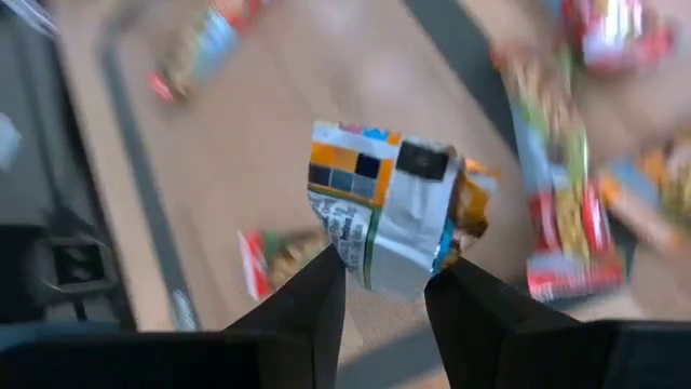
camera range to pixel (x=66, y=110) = 15.2 inches
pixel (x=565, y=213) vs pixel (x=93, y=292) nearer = pixel (x=565, y=213)
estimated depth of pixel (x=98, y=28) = 15.0 inches
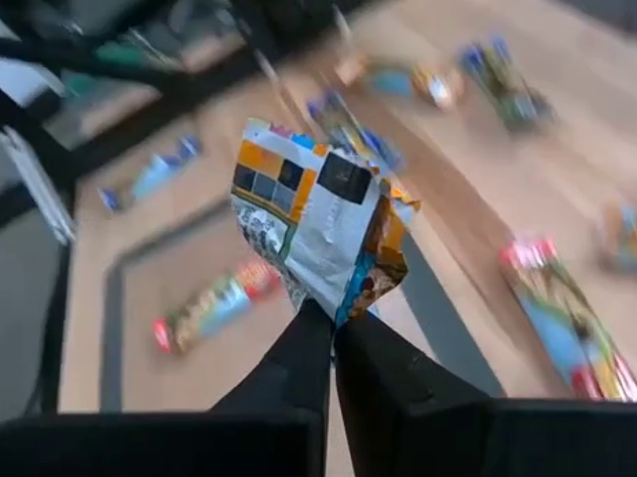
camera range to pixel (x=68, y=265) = 19.9 inches
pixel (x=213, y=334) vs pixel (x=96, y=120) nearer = pixel (x=213, y=334)
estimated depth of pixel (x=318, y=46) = 22.2 inches
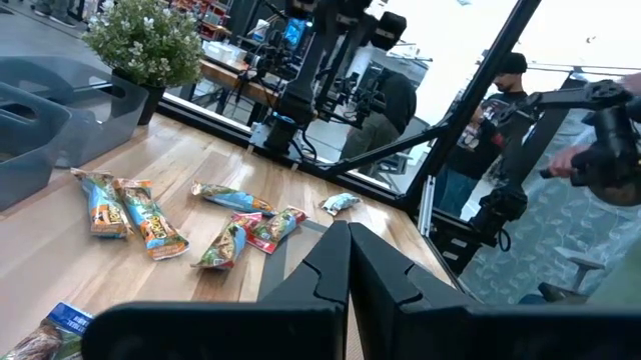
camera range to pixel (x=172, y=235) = 13.5 inches
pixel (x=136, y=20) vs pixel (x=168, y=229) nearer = pixel (x=168, y=229)
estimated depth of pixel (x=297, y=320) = 1.3 inches
